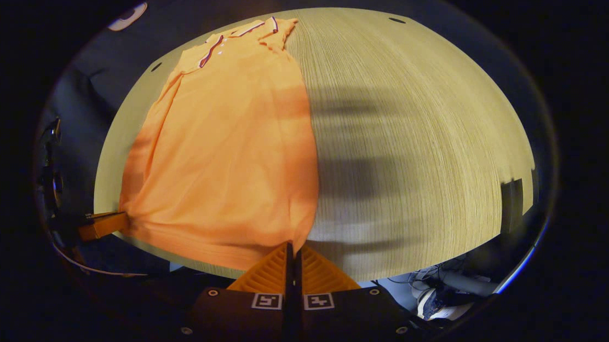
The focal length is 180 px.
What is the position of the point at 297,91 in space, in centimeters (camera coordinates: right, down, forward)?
(-0.6, -10.4, 18.4)

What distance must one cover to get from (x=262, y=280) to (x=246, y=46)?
15.28 inches

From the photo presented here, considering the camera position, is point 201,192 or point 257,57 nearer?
point 201,192

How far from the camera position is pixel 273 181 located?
0.15 meters

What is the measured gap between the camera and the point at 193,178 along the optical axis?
16.4 centimetres

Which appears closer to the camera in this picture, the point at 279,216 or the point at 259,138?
the point at 279,216

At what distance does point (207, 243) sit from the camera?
144 millimetres

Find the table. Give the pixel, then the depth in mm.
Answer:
(416, 135), 153 mm

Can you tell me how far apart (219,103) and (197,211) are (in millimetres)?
150

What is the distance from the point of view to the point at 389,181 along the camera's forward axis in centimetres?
14.4

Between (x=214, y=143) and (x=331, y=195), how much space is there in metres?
0.14

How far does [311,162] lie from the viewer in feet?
0.52

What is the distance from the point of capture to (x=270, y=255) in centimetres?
11.9

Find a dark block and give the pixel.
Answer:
(511, 206)

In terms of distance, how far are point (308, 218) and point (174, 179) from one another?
0.16m

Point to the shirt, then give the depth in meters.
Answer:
(230, 146), 0.170 meters

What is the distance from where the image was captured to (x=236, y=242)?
0.14 metres

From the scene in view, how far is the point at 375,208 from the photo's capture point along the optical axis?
0.458ft

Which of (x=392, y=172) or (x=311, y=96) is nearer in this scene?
(x=392, y=172)

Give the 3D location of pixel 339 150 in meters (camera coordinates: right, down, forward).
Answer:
(0.032, -0.022, 0.159)
